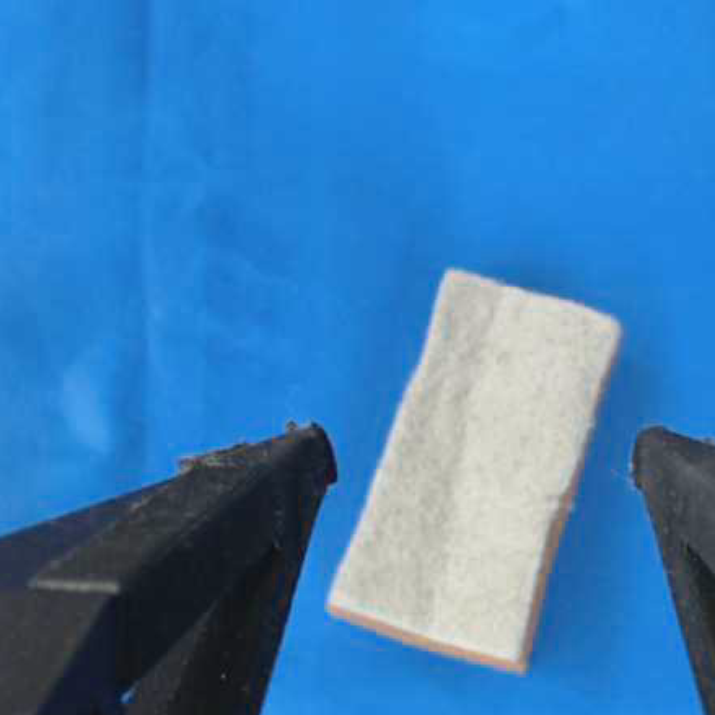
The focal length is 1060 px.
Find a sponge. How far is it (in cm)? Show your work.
Position in the image: (447, 562)
Endpoints: (423, 647), (525, 292)
Size in pixels = sqrt((525 - 423)^2 + (647 - 292)^2) = 369 px
True size ≈ 10.9 cm
Depth = focal length * true size / size in pixels = 1060 * 10.9 / 369 = 31.3 cm
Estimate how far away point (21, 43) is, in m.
0.368
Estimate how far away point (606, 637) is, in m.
0.312
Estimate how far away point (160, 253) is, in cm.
34.5
